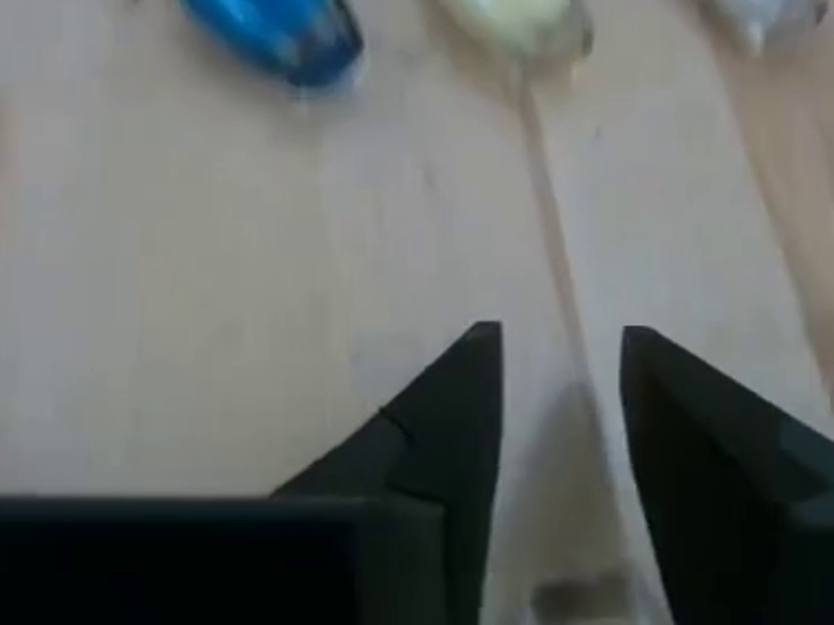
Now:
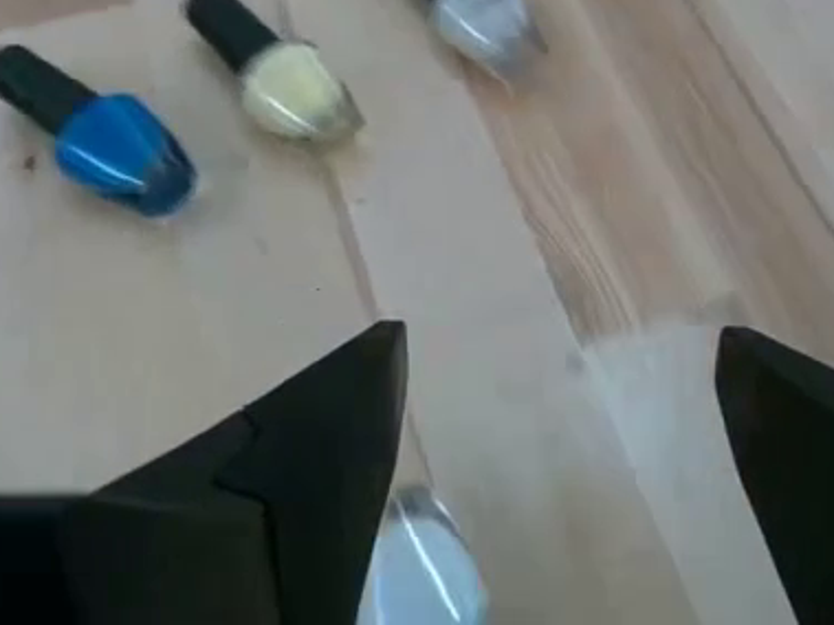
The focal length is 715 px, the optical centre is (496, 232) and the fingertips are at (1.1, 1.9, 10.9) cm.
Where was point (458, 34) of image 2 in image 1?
out of view
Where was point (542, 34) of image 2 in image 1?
out of view
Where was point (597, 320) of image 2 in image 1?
out of view
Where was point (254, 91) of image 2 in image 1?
out of view
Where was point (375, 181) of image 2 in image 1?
[582, 128]
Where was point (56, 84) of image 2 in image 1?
out of view
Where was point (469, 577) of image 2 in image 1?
out of view
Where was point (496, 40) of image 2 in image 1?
out of view
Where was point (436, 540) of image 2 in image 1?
out of view
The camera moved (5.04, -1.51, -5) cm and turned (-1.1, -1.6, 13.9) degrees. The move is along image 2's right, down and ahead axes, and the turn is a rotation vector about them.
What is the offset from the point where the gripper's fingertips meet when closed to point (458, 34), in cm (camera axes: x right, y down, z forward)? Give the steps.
Match in image 1: out of view, so can't triangulate
Estimated depth ≈ 21.0 cm
Right of the camera = (x - centre x) × depth / focal length = (458 - 496) × 21.0 / 715 = -1.1 cm
Down from the camera = (y - centre y) × depth / focal length = (34 - 232) × 21.0 / 715 = -5.8 cm
From the fingertips = (right, down, depth) - fingertips = (-1.1, -5.8, 21.0) - (1.1, 1.9, 10.9) = (-2.2, -7.7, 10.1) cm
Between the fingers? no
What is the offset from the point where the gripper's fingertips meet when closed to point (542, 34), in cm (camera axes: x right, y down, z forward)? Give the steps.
Match in image 1: out of view, so can't triangulate
Estimated depth ≈ 22.5 cm
Right of the camera = (x - centre x) × depth / focal length = (542 - 496) × 22.5 / 715 = 1.4 cm
Down from the camera = (y - centre y) × depth / focal length = (34 - 232) × 22.5 / 715 = -6.2 cm
From the fingertips = (right, down, depth) - fingertips = (1.4, -6.2, 22.5) - (1.1, 1.9, 10.9) = (0.3, -8.1, 11.6) cm
Between the fingers? no
